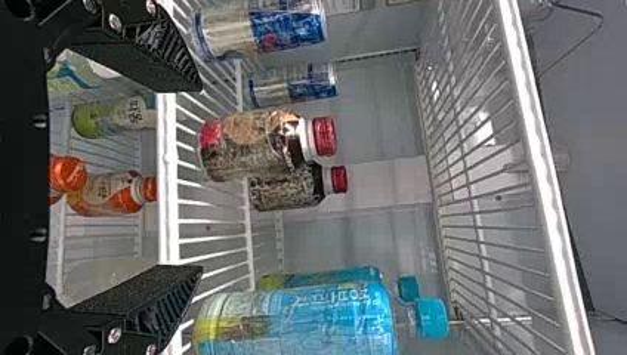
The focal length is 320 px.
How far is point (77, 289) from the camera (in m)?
0.42
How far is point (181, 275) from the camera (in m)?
0.15
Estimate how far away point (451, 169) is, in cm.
49.2
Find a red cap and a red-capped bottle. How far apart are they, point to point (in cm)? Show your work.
Red cap: pixel (326, 138), depth ≈ 30.7 cm
Red-capped bottle: pixel (293, 191), depth ≈ 41.4 cm
Difference across the image ≈ 6.8 cm
Depth difference = 41.4 - 30.7 = 10.7 cm
Total distance = sqrt(difference across the image^2 + depth difference^2) = sqrt(6.8^2 + 10.7^2) = 12.7 cm
